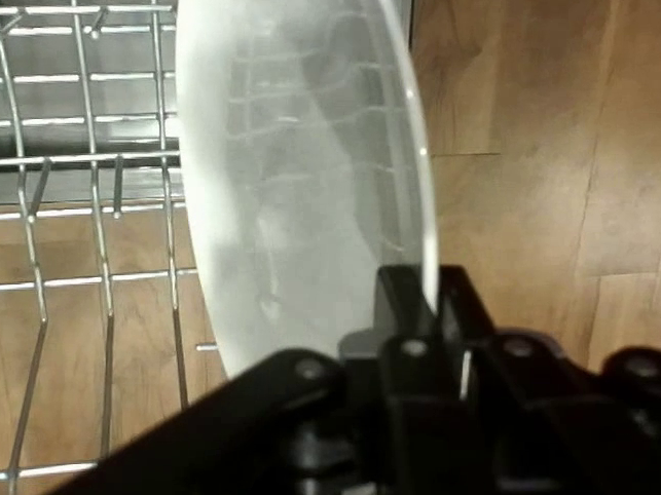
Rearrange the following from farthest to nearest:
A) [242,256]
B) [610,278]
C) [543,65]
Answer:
1. [610,278]
2. [543,65]
3. [242,256]

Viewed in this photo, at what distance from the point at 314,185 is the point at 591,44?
3.259ft

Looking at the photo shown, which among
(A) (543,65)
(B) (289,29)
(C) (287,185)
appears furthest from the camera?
(A) (543,65)

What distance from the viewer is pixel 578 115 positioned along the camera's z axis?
3.745 feet

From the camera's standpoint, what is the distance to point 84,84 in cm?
41.8

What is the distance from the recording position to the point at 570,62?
43.48 inches

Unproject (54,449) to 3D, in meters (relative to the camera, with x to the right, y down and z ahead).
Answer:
(-0.444, 0.326, 1.194)

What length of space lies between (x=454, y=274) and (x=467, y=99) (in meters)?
0.975

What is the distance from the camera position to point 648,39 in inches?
43.93

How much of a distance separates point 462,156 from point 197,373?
53.3cm

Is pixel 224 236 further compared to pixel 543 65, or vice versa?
pixel 543 65

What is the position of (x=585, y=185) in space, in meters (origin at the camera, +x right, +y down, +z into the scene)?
(0.394, -0.097, 1.192)

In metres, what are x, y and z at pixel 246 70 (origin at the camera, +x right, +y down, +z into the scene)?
(-0.027, -0.056, 0.235)

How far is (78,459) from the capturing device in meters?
1.212

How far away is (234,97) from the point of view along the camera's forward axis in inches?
9.58

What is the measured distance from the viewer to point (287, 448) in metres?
0.117

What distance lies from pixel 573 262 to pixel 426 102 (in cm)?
37.9

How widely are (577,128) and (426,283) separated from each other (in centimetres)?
107.1

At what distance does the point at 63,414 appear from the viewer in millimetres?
1173

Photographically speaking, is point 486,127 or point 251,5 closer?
point 251,5

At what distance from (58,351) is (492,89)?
757 mm

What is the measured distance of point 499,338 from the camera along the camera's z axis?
0.435ft
